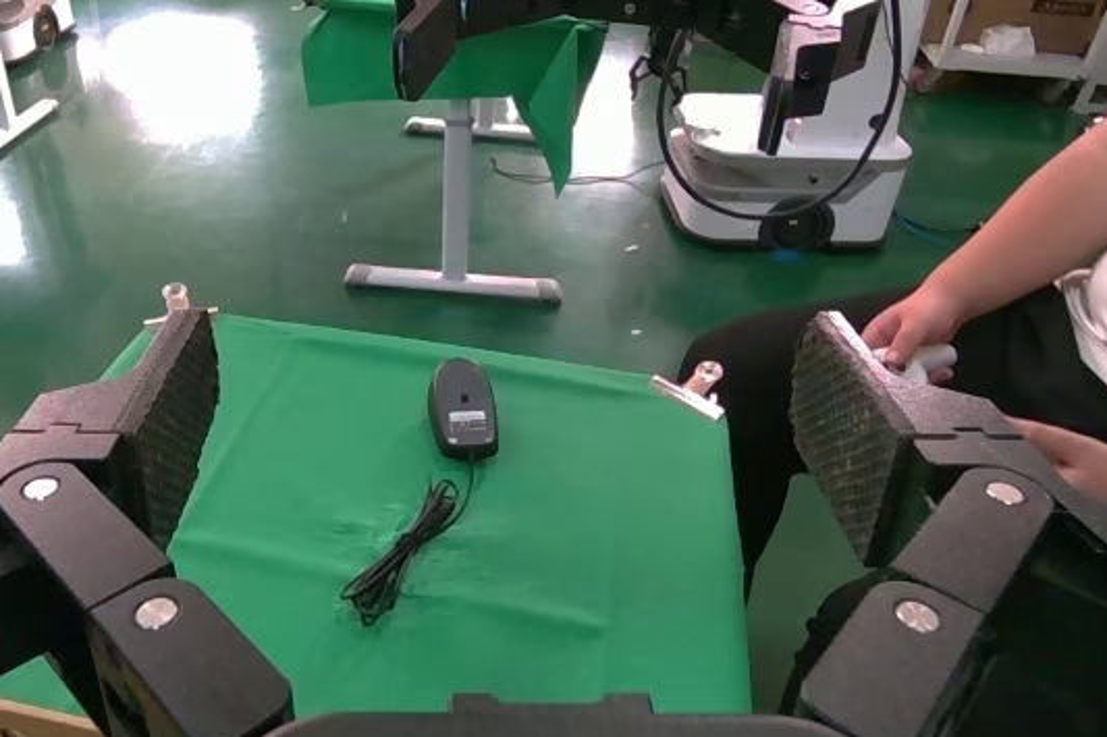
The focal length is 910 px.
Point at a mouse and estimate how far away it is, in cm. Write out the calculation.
Position in the image: (464, 403)
Endpoints: (428, 410), (495, 410)
Apparent size = 495 − 428 = 67 px
Actual size ≈ 6.2 cm
Distance from the camera = focal length × actual size / apparent size = 910 × 6.2 / 67 = 84.2 cm
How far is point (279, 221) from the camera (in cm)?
297.7
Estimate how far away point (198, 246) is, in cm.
283.0
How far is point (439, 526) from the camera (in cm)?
75.7
